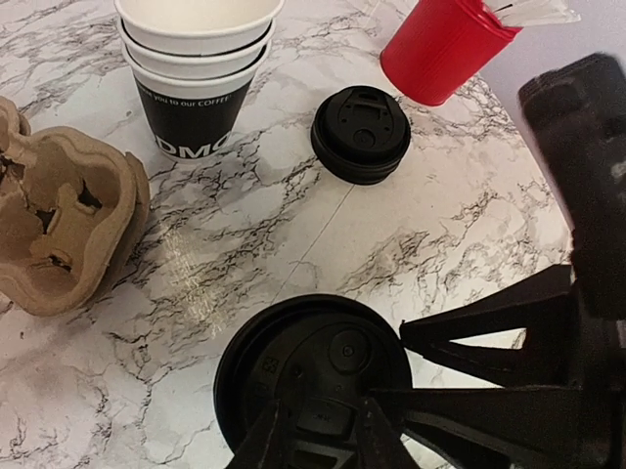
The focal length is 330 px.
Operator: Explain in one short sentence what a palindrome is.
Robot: A palindrome is a word or phrase that reads the same forwards and backwards.
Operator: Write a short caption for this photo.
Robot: Coffee supplies on a marble-patterned table
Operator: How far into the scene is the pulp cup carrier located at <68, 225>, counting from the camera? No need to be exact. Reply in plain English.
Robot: It's 18 centimetres away.
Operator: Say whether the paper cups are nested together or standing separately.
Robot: Nested together
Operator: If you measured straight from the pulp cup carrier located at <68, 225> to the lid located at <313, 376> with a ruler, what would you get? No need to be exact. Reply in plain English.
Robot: That's roughly 19 centimetres.
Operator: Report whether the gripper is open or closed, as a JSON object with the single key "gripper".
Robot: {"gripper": "open"}
